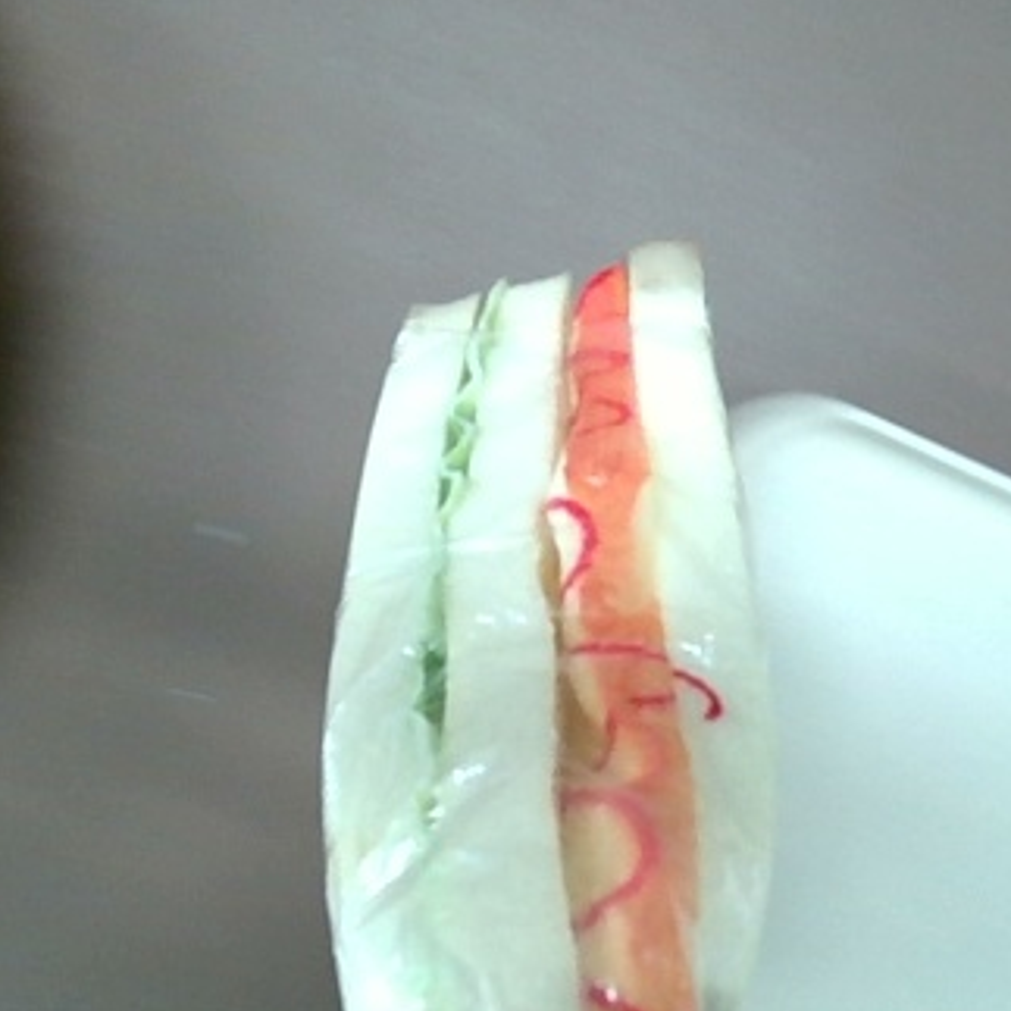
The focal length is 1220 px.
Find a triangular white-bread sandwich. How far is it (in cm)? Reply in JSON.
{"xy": [549, 749], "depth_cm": 12.4}
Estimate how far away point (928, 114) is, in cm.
29.1
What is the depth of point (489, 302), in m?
0.161
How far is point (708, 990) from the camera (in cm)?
11.8
